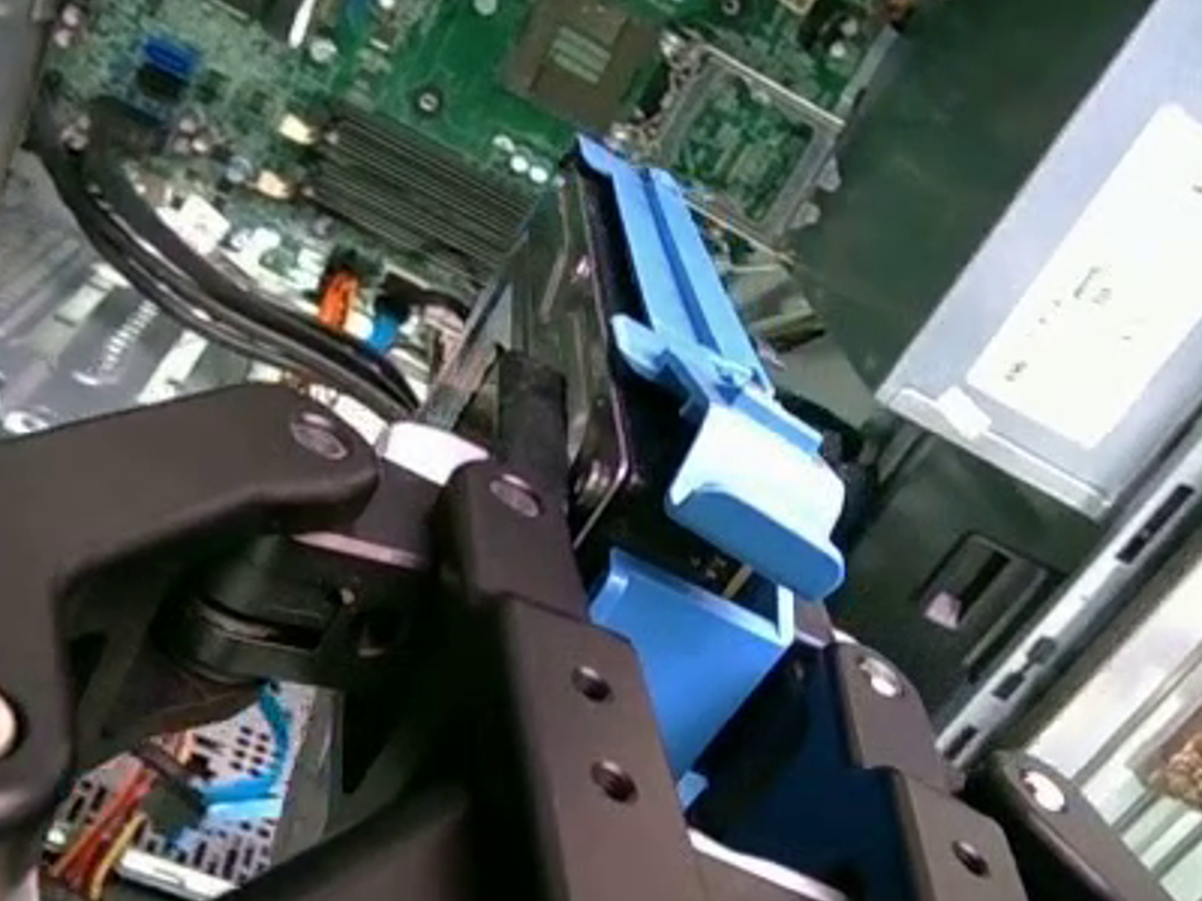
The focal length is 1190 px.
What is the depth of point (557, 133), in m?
0.41
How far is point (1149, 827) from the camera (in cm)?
60.2
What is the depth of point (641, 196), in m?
0.21
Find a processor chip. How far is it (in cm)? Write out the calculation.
Location: (578, 58)
Edge pixels: (547, 109), (612, 1)
Size in the image = sqrt((612 - 547)^2 + (109 - 1)^2) = 126 px
Actual size: about 4.0 cm
Distance from the camera = focal length * actual size / size in the image = 1190 * 4.0 / 126 = 37.8 cm
